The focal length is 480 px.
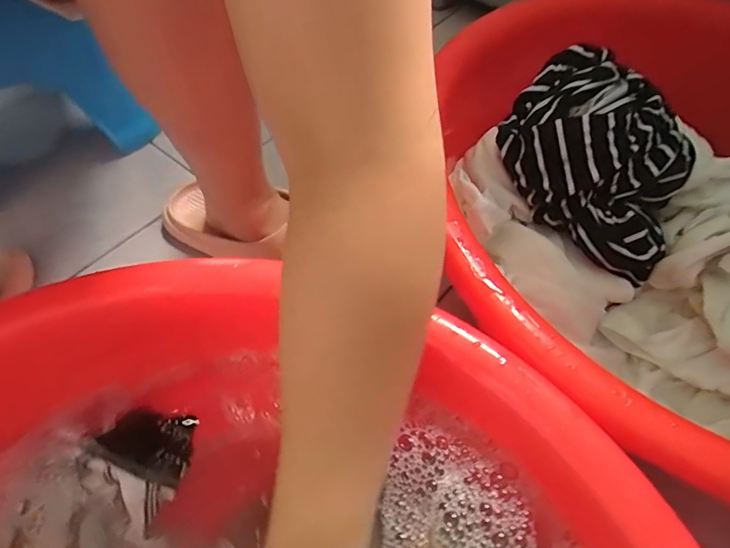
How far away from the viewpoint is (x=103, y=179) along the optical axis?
0.572 meters

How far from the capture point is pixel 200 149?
0.365 m

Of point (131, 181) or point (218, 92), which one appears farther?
point (131, 181)

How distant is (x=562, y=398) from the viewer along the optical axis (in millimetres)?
261

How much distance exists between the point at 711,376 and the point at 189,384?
40.6cm

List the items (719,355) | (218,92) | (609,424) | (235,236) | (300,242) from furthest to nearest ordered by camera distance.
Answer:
1. (235,236)
2. (719,355)
3. (218,92)
4. (609,424)
5. (300,242)

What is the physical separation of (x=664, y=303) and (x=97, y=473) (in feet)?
1.535

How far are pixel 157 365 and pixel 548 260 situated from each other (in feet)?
1.042

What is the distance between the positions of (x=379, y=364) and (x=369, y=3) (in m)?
0.148

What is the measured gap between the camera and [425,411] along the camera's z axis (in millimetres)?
298

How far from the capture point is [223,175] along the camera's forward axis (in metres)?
0.389

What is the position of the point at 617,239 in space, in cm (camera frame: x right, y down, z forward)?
(20.8, -2.8, 39.6)

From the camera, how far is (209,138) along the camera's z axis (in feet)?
1.153

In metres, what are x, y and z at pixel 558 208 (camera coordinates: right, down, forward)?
(0.164, -0.056, 0.407)

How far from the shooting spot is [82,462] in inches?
11.96

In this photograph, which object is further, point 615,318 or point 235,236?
point 235,236

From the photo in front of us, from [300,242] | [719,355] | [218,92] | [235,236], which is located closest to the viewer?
[300,242]

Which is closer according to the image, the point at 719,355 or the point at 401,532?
the point at 401,532

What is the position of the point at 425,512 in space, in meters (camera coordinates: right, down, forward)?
(0.033, 0.131, 0.263)

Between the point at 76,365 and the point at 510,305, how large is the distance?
0.284 m

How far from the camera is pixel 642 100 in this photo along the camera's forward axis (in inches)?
15.68

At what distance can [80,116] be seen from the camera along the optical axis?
0.671 metres

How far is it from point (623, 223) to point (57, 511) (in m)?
0.453
